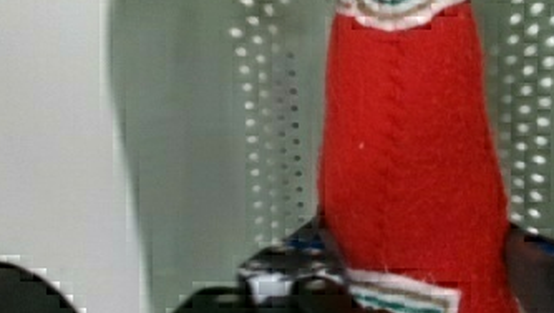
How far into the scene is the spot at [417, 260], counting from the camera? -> I'd say 145mm.
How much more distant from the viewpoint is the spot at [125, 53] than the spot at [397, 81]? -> 59mm, approximately.
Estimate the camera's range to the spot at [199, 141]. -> Approximately 210mm.
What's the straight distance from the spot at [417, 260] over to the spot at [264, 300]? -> roughly 53mm
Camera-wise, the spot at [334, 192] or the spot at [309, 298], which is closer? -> The spot at [309, 298] is closest.
